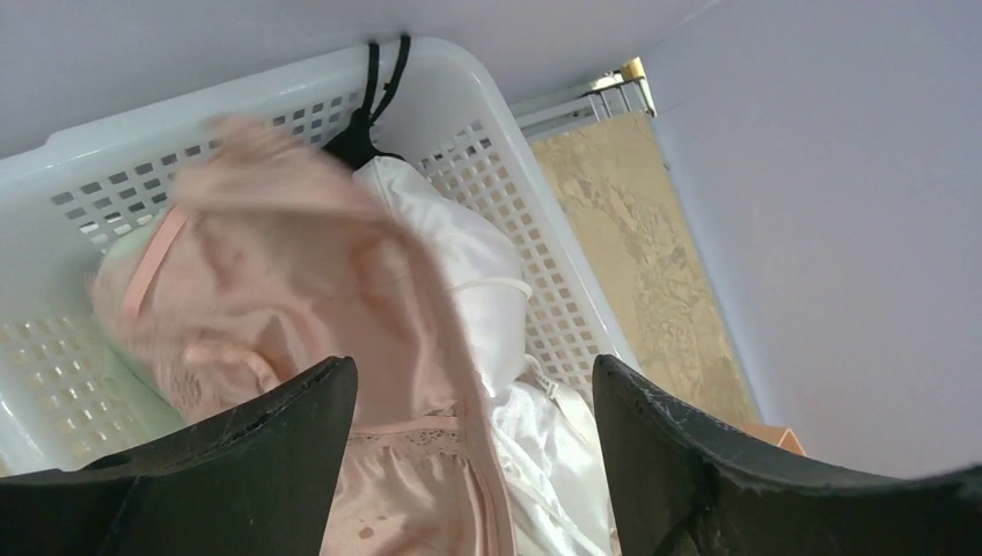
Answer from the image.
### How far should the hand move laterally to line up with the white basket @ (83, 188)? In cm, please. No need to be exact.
Best guess: 16 centimetres left.

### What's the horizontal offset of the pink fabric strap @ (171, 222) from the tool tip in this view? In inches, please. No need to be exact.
6 inches left, more or less.

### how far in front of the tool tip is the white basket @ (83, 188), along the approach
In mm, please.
Estimated 84 millimetres.

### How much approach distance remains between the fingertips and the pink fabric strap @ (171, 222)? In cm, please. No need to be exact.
Something like 9 centimetres.

